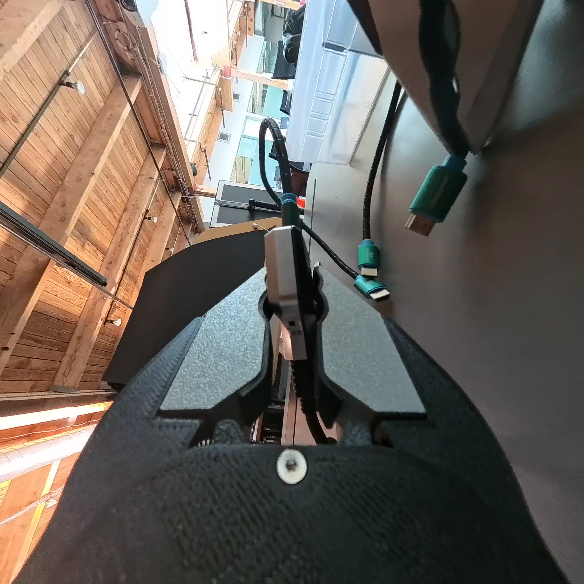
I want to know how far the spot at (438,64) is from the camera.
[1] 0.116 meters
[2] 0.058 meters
[1]
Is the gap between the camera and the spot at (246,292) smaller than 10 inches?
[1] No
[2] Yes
[2]
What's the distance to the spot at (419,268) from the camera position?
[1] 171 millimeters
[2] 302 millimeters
[1]
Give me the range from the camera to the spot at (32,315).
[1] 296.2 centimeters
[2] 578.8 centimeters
[1]
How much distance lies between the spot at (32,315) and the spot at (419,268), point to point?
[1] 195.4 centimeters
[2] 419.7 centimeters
[2]
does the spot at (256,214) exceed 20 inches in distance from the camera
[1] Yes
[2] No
[1]
